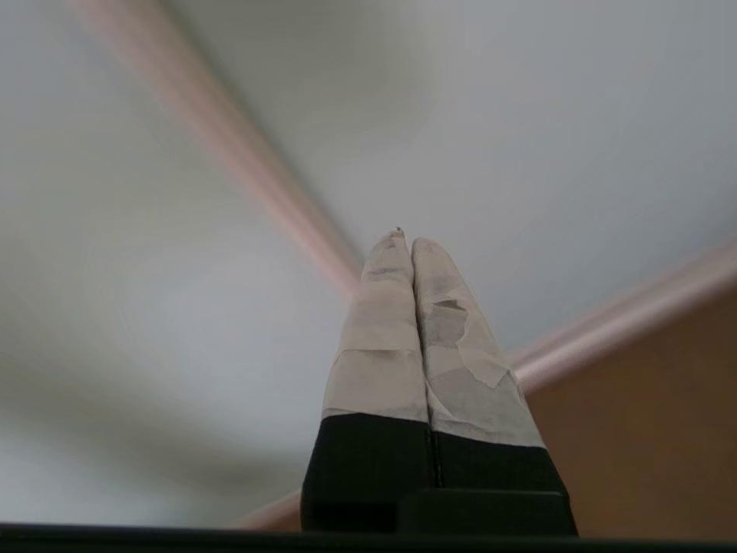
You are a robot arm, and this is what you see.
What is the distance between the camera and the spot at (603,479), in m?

0.836

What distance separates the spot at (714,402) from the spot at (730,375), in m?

0.059

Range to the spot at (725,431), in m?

0.822

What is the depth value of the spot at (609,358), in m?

0.919

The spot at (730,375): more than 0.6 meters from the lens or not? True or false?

true

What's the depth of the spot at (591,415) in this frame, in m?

0.890

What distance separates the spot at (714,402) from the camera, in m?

0.848

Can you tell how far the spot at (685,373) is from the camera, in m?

0.881

